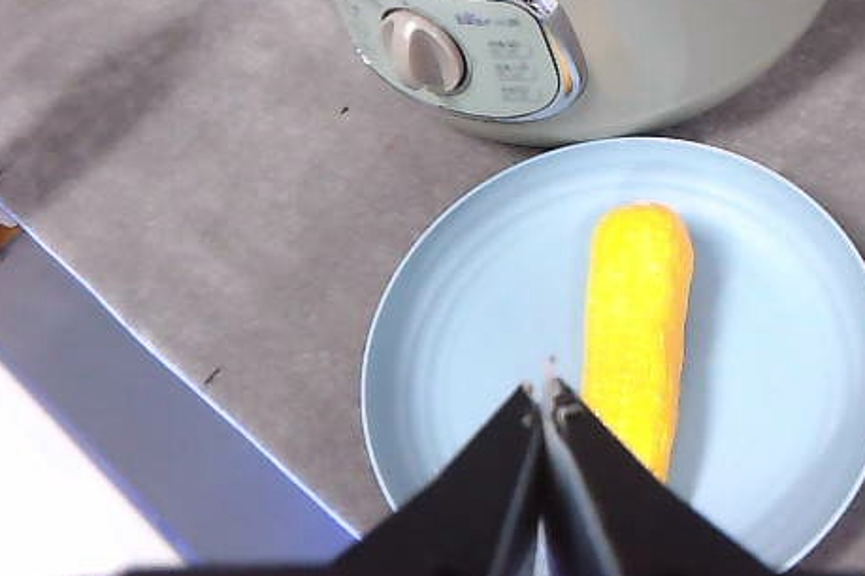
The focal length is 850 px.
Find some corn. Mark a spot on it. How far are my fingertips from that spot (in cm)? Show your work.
Where the fingertips would meet: pixel (544, 404), depth ≈ 13.4 cm
Corn: pixel (639, 266), depth ≈ 32.5 cm
Forward = object depth - fingertip depth = 32.5 - 13.4 = 19.1 cm
Right of the fingertips ≈ 3.7 cm
Down from the fingertips ≈ -1.6 cm
Straight-line distance = √(forward² + right² + down²) = √(19.1² + 3.7² + (-1.6)²) = 19.5 cm
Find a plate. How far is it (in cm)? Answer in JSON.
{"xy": [786, 337], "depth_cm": 33.0}
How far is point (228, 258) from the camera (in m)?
0.420
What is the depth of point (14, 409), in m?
0.401
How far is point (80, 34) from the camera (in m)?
0.549
